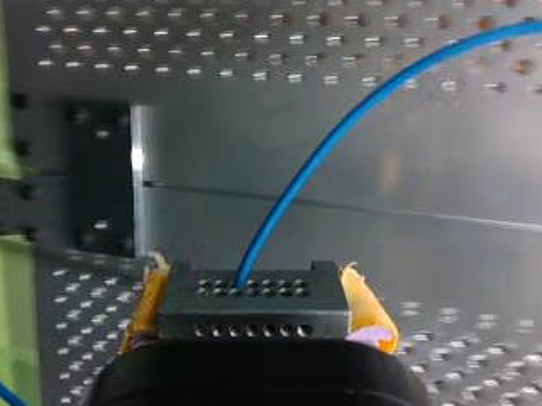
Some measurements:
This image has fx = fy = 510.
the surface at [425, 142] or the surface at [109, 237] farther away	surface at [109, 237]
the surface at [425, 142] → the surface at [490, 83] length (centimeters)	4
distance the surface at [109, 237] to the surface at [122, 36] (centimeters)	13
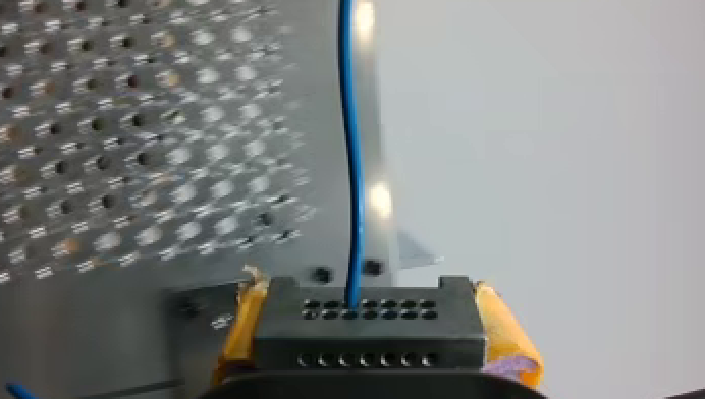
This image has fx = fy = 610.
the surface at [135, 102] or the surface at [410, 251] farther away	surface at [410, 251]
the surface at [172, 149] → the surface at [11, 58] length (centimeters)	9
distance the surface at [151, 373] to the surface at [135, 102] (centimeters)	14
